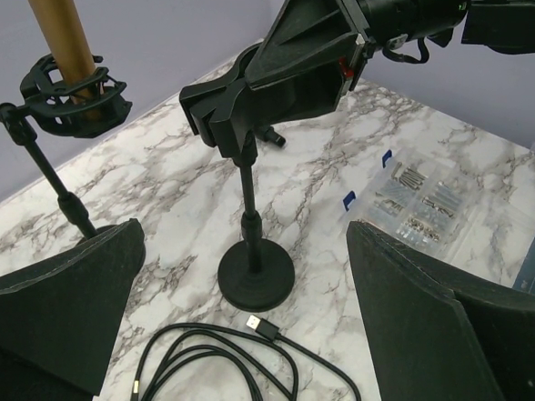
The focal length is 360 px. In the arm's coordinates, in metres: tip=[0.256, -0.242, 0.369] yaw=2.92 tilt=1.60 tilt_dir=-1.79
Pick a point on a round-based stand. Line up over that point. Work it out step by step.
Round-based stand: at (250, 291)
Going straight down, the gripper lands: below the image
Error right in the image: about -0.016 m
Error up in the image: about 0.131 m
Image right, in the arm's axes = (cos(yaw), sin(yaw)) = (cos(2.92), sin(2.92)) = (-0.976, 0.220)
Image up, in the arm's axes = (-sin(yaw), cos(yaw)) = (-0.220, -0.976)
Move = error right * image right + error up * image up = -0.016 * (-0.976, 0.220) + 0.131 * (-0.220, -0.976) = (-0.013, -0.131) m
Target = tip + move = (0.256, -0.242) + (-0.013, -0.131) = (0.243, -0.373) m
Distance to move = sqrt((-0.013)^2 + (-0.131)^2) = 0.132 m
Lined up before the move (within 0.02 m)? 0.132 >= 0.02, so no
